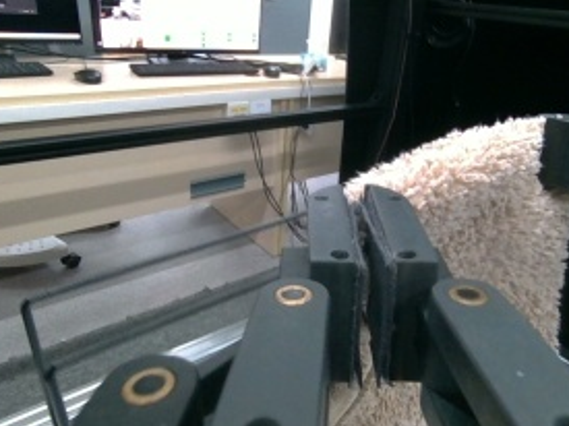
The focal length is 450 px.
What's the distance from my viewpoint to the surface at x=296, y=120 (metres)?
1.242 m

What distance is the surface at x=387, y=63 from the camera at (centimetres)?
135.2 cm

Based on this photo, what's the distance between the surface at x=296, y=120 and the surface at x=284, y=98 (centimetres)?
33.5 cm

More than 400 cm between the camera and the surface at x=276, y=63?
no

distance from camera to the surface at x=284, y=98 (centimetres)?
154.3 cm

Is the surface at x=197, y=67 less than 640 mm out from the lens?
no

